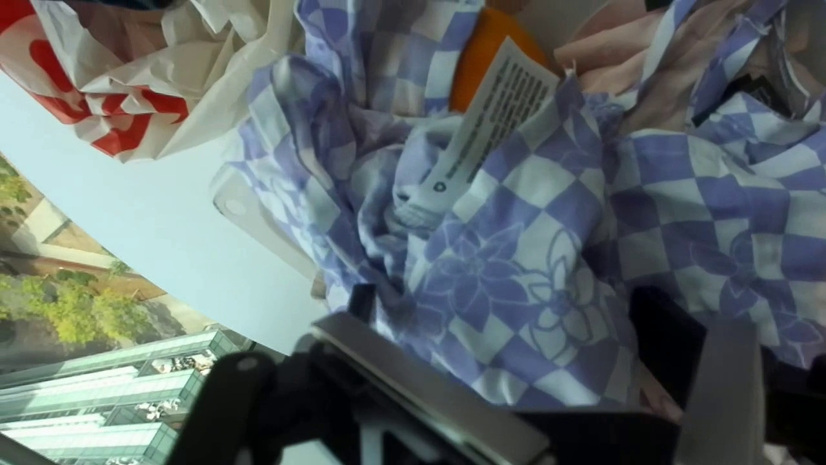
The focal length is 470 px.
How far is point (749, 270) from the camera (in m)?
0.140
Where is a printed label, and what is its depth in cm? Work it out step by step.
Location: (484, 123)
Opposite edges: (425, 228), (532, 60)
Size in pixels = √((532 - 425)² + (228 - 60)²) = 199 px
Real size ≈ 5.7 cm
Distance = focal length · real size / size in pixels = 470 · 5.7 / 199 = 13.5 cm
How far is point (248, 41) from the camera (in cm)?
31.4
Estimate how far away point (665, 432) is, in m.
0.089
